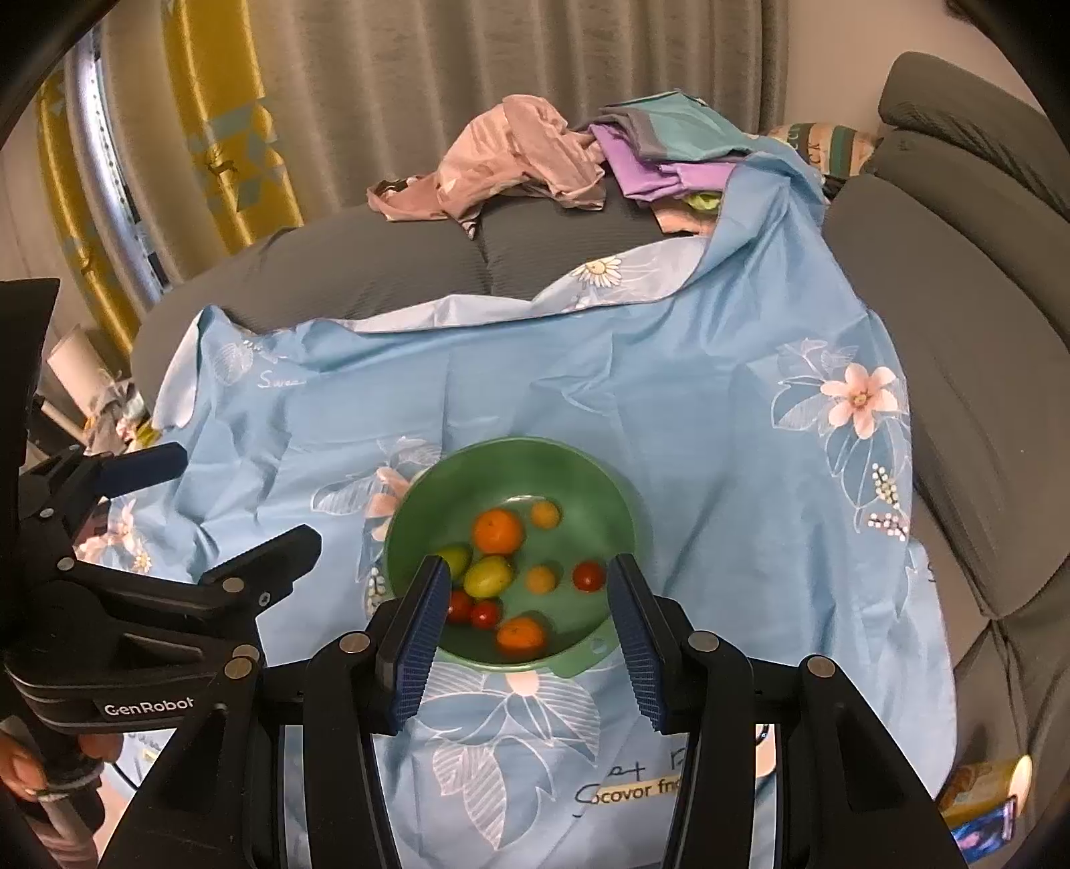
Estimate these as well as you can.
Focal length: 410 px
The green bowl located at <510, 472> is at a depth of 16 inches.
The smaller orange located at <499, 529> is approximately 2 inches in width.
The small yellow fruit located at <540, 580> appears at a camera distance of 14 inches.
